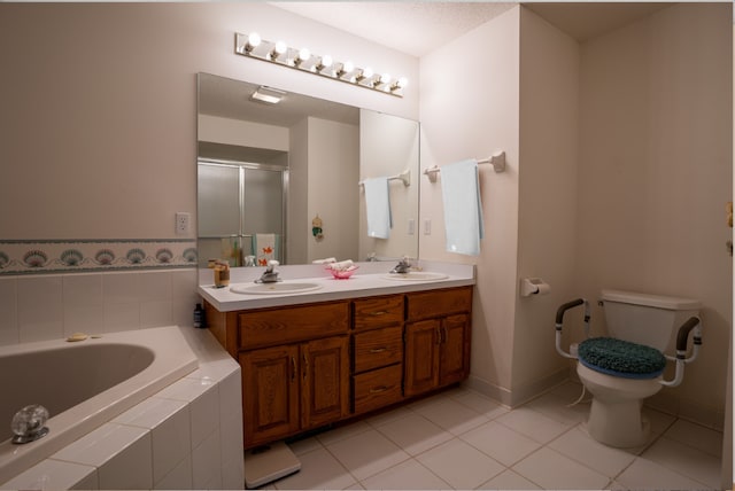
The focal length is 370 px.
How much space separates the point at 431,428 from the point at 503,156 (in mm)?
1559

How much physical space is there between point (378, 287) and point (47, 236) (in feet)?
4.91

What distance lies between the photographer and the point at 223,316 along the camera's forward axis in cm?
155

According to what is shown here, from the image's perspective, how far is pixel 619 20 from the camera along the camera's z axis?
7.25ft

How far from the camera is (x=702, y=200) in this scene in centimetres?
196

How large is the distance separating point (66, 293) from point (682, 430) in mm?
3067

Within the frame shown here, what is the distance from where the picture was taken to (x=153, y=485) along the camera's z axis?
3.10ft

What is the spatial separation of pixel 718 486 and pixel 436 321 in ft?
4.35

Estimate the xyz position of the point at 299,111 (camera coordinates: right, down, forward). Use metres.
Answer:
(-0.41, -0.80, 2.20)

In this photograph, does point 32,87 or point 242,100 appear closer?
point 32,87

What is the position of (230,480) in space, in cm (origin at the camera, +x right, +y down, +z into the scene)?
(-48, 83, 130)

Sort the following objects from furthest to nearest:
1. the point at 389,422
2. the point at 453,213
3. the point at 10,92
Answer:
the point at 453,213
the point at 389,422
the point at 10,92

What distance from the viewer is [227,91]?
197 cm

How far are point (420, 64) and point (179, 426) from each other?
2.66m

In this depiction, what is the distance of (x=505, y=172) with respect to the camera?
7.07 feet

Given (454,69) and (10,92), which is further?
(454,69)

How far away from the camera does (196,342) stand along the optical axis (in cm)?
163

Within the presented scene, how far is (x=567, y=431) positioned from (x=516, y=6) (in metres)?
2.34

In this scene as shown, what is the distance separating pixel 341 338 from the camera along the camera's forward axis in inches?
71.0

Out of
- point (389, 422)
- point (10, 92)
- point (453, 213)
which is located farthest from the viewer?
point (453, 213)

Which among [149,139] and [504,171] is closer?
[149,139]

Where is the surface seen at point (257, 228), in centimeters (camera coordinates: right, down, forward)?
(-62, -9, 207)

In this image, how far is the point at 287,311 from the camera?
164cm
